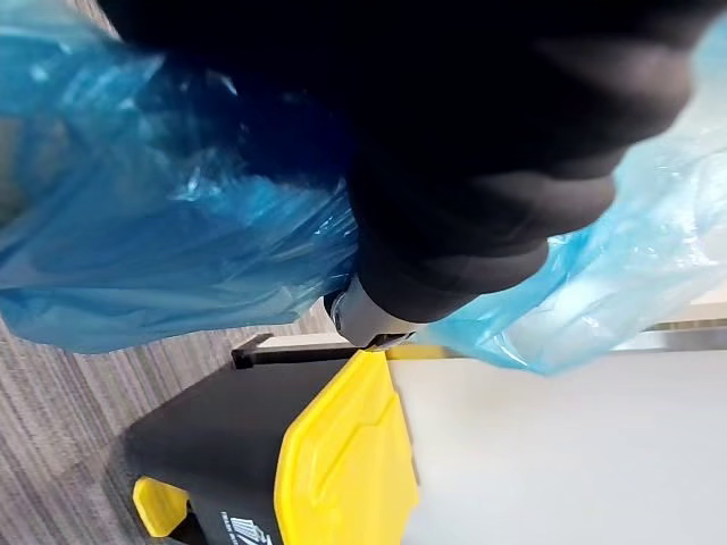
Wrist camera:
Which one is more distant from the lens: the point at (590, 131) or the point at (356, 262)?
[A] the point at (356, 262)
[B] the point at (590, 131)
[A] the point at (356, 262)
Which one is more distant from the lens: the point at (356, 245) or the point at (302, 403)?
[A] the point at (302, 403)
[B] the point at (356, 245)
[A] the point at (302, 403)
Which one is more distant from the lens: the point at (458, 206) or the point at (7, 359)?
[A] the point at (458, 206)
[B] the point at (7, 359)
[B] the point at (7, 359)
Depth reading at the point at (529, 165)?
[A] 100 millimetres
[B] 200 millimetres
[C] 398 millimetres
[D] 50 millimetres
[D] 50 millimetres
Give the 3D distance separating the point at (356, 262) and the point at (302, 403).
[A] 279 millimetres
[B] 428 millimetres
[C] 182 millimetres
[D] 119 millimetres
[B] 428 millimetres
